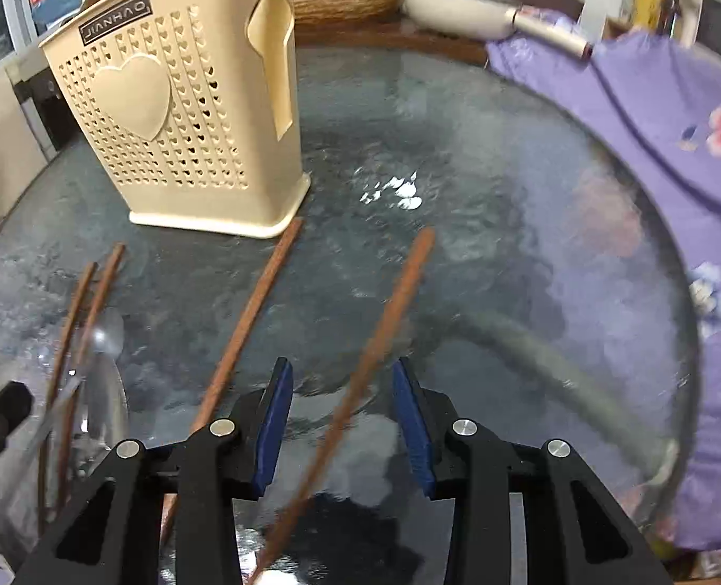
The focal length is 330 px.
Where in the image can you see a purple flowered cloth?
(659, 115)

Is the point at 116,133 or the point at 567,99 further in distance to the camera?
the point at 567,99

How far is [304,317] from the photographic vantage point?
15.8cm

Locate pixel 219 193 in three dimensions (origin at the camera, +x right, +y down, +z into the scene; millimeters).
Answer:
(-78, -55, 164)

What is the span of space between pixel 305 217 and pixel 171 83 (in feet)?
0.376

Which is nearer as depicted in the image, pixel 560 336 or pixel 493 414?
pixel 493 414

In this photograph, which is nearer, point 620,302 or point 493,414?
point 493,414

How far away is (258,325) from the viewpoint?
155 millimetres

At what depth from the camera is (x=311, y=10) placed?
53.0cm

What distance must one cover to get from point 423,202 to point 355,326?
3.97 inches

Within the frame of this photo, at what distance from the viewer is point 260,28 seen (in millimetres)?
98

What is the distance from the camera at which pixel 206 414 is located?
0.124 meters

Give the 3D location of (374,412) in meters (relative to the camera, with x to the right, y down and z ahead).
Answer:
(0.006, 0.051, 0.133)

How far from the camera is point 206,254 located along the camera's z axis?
18.1 centimetres

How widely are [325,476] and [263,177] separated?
0.143m

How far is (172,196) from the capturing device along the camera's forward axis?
6.78 inches

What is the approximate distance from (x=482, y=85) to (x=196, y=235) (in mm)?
400

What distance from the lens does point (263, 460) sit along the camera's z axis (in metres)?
0.070
